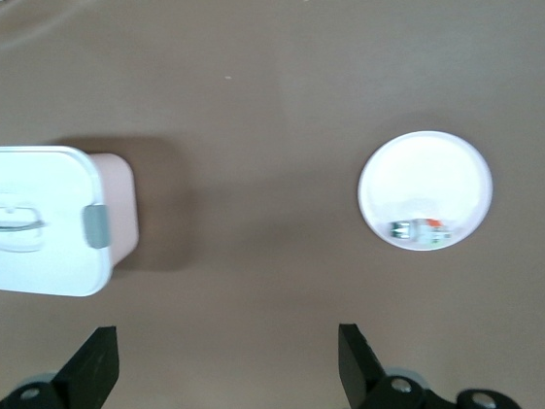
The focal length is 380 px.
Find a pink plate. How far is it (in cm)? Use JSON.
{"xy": [425, 190], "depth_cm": 57.5}
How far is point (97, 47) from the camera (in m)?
0.66
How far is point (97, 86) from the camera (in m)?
0.68
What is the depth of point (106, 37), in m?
0.66
